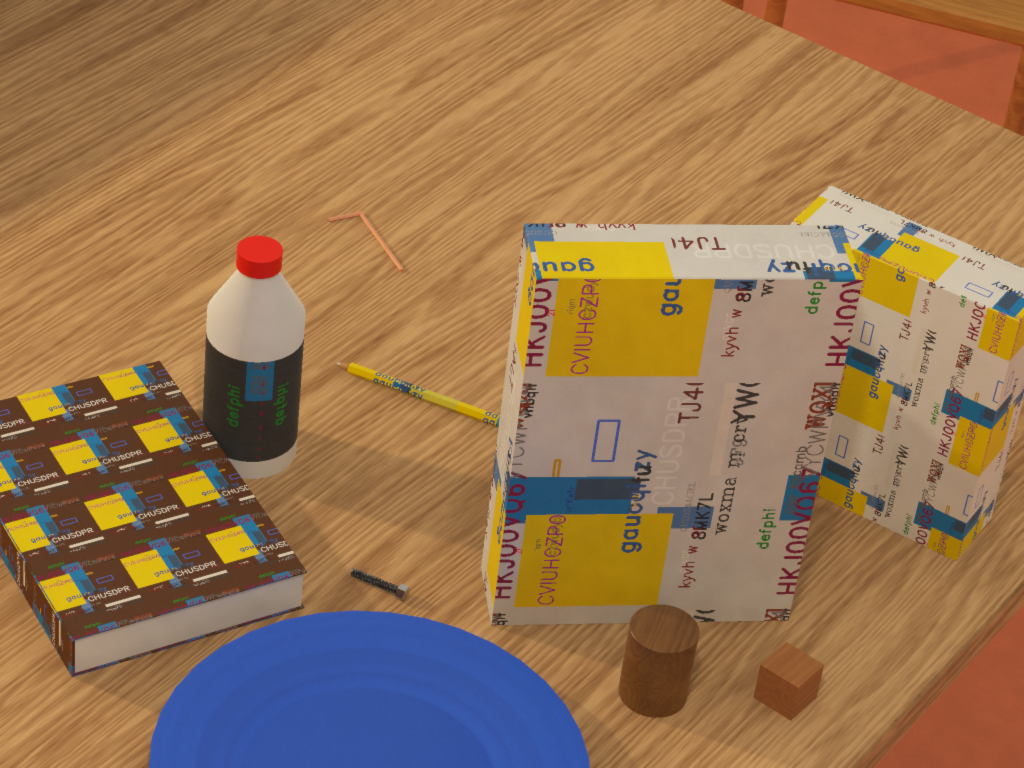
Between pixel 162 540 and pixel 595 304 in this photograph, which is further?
pixel 162 540

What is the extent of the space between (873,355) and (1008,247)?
15.43 inches

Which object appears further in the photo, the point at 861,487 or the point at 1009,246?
the point at 1009,246

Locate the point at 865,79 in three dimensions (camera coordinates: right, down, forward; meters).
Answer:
(0.300, -0.258, 2.407)

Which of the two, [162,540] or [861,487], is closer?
[162,540]

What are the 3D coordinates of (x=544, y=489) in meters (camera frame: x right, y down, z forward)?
(0.020, 0.066, 1.765)

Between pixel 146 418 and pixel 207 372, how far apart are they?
0.058 metres

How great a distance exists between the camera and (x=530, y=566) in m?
1.805

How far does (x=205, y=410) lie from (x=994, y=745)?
1.484 m

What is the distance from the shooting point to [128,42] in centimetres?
233.7

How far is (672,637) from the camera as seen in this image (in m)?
1.759

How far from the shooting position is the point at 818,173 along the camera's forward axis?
228.7 cm

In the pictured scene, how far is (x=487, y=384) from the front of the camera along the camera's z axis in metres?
2.030

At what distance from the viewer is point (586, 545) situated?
1.800 metres

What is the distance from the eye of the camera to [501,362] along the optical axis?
2.052 meters

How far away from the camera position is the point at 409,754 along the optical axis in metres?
1.731

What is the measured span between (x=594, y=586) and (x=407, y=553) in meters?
0.136

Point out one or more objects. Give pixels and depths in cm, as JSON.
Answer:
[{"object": "bolt", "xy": [382, 584], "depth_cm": 184.5}, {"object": "hex key", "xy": [372, 230], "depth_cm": 215.9}]
